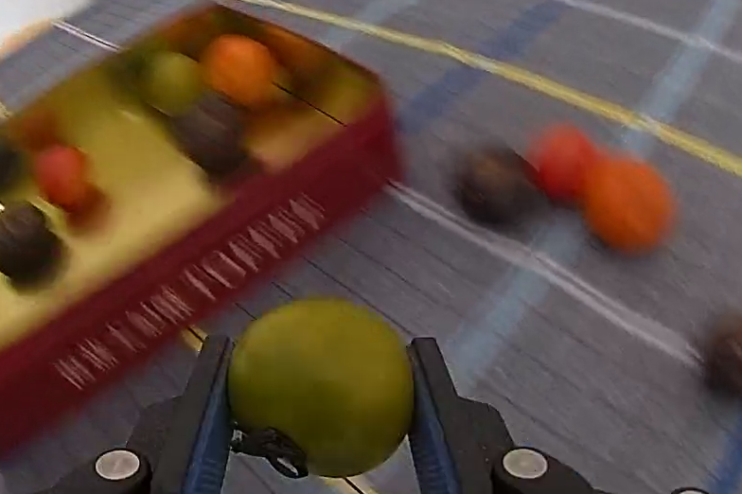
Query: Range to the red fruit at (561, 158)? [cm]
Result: 22.3 cm
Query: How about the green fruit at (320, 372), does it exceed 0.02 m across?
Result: yes
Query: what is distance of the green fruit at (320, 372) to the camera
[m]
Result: 0.098 m
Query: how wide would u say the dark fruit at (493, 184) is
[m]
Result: 0.034 m
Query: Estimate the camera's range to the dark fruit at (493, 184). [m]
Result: 0.227 m
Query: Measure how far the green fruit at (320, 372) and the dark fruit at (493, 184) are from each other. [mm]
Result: 151 mm
